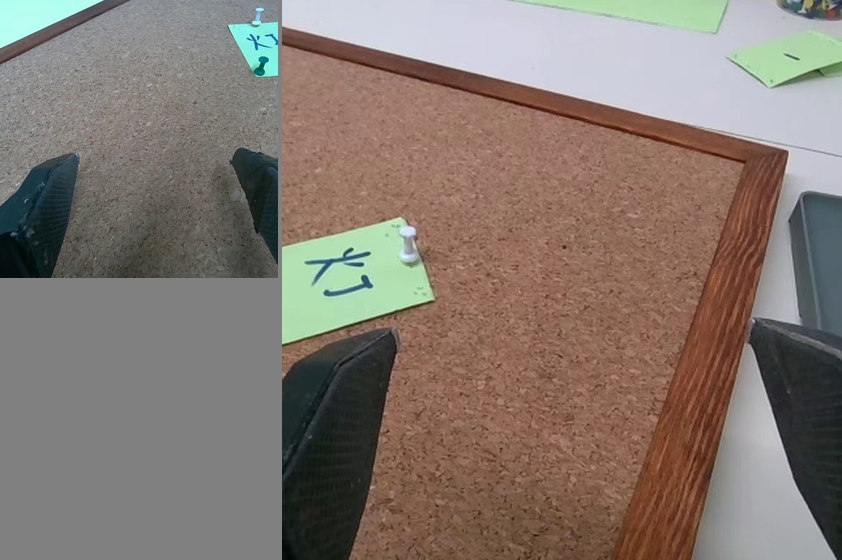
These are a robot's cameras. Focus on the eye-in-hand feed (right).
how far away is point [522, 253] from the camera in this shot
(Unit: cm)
Estimated at 20.1 centimeters.
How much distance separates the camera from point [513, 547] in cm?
Point [513, 547] sits about 12.7 centimeters away.
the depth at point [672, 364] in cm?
17.0 centimeters, roughly.
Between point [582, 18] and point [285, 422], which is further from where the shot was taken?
Point [582, 18] sits farther back.
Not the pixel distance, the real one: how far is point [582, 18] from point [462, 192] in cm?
It comes to 25.3 centimeters.
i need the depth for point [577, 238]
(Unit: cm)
20.9 centimeters from the camera.
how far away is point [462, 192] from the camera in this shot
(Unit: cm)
Roughly 22.4 centimeters from the viewpoint.
